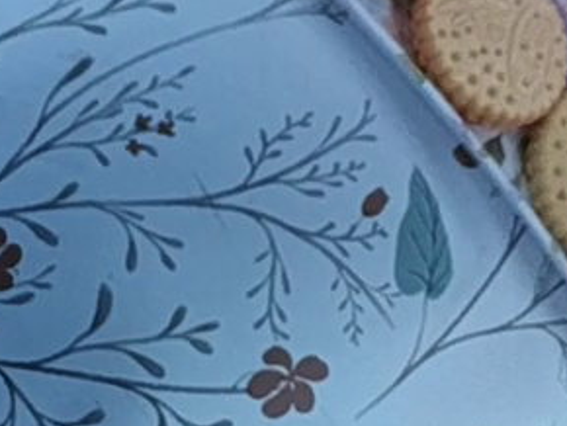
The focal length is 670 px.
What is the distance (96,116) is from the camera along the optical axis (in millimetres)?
152

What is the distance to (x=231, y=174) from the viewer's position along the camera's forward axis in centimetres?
15.9

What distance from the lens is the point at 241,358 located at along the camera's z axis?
15.4 cm

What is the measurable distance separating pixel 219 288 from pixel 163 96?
0.156 feet

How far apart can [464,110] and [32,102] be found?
0.351 ft

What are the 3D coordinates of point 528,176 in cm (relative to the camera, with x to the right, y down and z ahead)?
(6.8, -1.0, 17.8)

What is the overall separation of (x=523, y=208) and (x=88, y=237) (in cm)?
10.6

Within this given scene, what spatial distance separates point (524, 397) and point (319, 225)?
76 mm

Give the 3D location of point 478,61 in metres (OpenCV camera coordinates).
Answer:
(0.051, -0.039, 0.165)

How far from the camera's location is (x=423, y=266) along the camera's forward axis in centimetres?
16.9

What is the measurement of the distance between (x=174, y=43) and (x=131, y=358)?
7.7 cm

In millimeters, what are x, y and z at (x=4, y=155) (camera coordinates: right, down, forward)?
(-64, -14, 145)

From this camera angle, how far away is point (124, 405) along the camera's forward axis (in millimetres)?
145

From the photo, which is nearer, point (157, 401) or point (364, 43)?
point (157, 401)

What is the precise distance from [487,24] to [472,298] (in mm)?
72

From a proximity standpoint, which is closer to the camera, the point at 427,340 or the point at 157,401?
the point at 157,401

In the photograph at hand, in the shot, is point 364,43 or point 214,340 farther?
point 364,43

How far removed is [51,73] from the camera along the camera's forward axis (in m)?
0.15

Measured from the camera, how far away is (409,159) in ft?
0.56

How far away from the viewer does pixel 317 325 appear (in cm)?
16.0

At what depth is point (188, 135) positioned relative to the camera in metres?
0.16
